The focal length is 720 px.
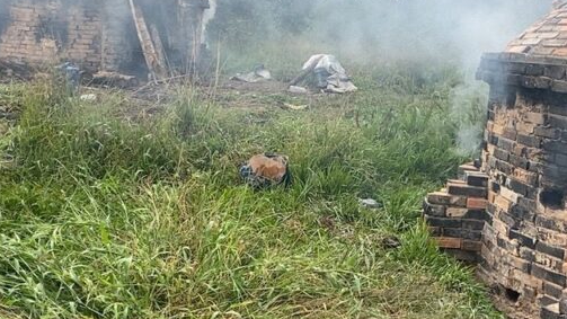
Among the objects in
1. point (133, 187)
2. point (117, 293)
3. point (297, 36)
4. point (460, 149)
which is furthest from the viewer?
point (297, 36)

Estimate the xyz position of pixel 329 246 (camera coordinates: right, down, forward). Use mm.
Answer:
(323, 592, 5002)

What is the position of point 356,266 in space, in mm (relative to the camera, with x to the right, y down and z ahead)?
(478, 689, 4702)

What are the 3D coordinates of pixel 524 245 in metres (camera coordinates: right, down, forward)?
(1.54, 0.55, 4.55)

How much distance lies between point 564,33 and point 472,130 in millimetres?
3745

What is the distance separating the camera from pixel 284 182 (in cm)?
645

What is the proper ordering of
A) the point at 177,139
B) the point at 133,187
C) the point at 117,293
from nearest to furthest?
1. the point at 117,293
2. the point at 133,187
3. the point at 177,139

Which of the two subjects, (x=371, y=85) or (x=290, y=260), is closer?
(x=290, y=260)

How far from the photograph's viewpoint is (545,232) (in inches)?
173

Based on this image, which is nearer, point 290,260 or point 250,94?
point 290,260

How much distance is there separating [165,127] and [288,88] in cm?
590

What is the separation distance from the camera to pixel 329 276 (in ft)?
14.3

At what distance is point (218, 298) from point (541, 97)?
7.52 feet

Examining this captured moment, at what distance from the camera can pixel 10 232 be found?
4.74 metres

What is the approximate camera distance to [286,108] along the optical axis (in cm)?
1016

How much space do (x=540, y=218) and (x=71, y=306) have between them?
2746 mm

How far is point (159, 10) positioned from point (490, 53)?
10.1 metres

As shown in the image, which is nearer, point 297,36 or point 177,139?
point 177,139

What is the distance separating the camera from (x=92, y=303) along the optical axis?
377 centimetres

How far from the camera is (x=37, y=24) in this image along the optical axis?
43.5 feet

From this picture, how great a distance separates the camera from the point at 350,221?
6032 millimetres

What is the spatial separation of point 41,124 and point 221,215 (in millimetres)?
2193

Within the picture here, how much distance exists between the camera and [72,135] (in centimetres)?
624
